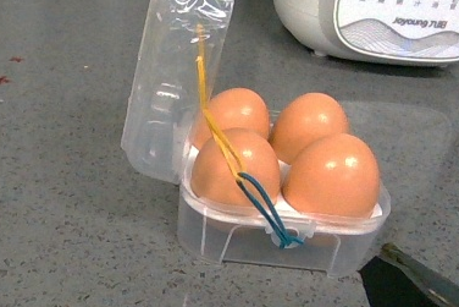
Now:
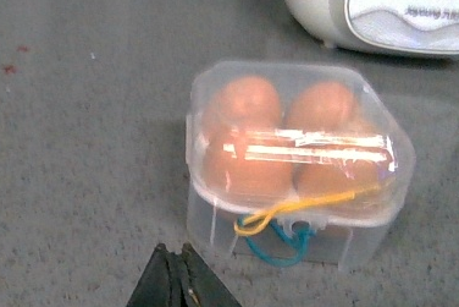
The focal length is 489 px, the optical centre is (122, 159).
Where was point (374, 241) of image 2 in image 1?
[361, 249]
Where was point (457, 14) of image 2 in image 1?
[443, 22]
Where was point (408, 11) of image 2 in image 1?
[396, 20]
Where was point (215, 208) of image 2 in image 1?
[205, 218]
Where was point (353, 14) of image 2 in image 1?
[342, 23]
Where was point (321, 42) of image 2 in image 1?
[312, 51]
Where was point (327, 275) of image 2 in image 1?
[316, 282]
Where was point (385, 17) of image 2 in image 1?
[373, 26]
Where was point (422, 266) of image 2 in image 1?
hidden
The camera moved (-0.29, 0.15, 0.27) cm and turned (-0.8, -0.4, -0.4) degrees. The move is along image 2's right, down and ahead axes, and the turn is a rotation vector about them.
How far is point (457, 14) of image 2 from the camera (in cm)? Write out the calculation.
Match in image 1: (443, 22)
Lens distortion: small
With the camera's turn undone = (443, 22) rotated by (0.8, 0.4, 0.4) degrees = (450, 16)
Disparity in x = 450 - 457 = -7 px, too small to triangulate
Estimated depth ≈ 41.1 cm
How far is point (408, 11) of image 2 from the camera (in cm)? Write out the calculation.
Match in image 1: (396, 20)
Lens distortion: small
With the camera's turn undone = (396, 20) rotated by (0.8, 0.4, 0.4) degrees = (403, 14)
Disparity in x = 403 - 408 = -5 px, too small to triangulate
Estimated depth ≈ 41.4 cm
